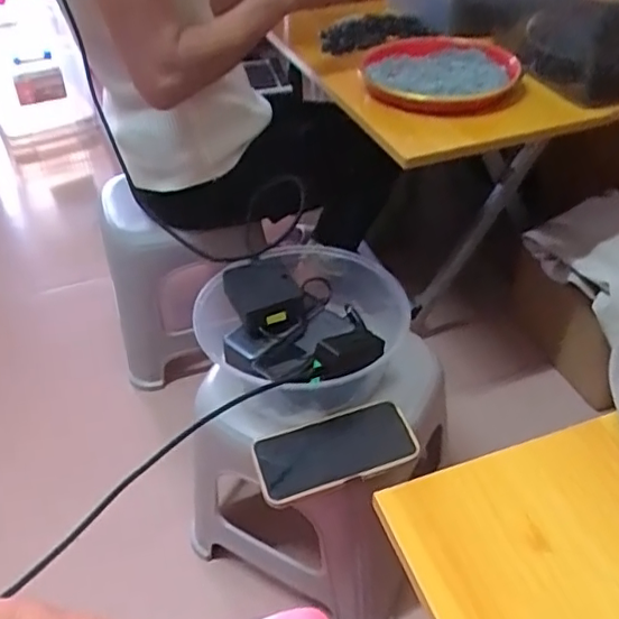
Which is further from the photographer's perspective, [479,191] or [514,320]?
[514,320]

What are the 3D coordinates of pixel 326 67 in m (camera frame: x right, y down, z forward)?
(0.028, -0.388, 1.014)

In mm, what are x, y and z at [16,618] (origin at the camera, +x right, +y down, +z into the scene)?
(-131, 138, 282)

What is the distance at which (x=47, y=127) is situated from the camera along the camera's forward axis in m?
2.100

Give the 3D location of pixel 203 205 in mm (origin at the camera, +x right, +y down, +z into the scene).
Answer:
(-162, -159, 968)

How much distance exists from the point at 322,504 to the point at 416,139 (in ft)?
1.702

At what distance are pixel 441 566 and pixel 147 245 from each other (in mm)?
786

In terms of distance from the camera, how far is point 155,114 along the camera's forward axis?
857 millimetres

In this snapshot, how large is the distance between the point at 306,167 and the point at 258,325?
1.278ft

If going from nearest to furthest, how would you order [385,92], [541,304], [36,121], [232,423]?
1. [232,423]
2. [385,92]
3. [541,304]
4. [36,121]

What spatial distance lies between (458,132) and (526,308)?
537mm

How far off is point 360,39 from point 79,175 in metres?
1.355

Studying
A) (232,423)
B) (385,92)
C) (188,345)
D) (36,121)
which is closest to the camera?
(232,423)

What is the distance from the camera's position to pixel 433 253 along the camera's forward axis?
1371 mm

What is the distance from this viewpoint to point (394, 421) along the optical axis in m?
0.718

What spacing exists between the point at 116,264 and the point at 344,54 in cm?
53.9

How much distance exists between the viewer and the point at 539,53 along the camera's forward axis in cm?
91.7

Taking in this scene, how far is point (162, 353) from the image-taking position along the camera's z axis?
1149mm

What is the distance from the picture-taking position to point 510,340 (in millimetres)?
1348

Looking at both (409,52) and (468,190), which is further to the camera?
(468,190)

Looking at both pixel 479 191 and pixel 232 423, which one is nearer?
pixel 232 423

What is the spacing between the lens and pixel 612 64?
827 mm

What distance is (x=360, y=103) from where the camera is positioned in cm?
95.8
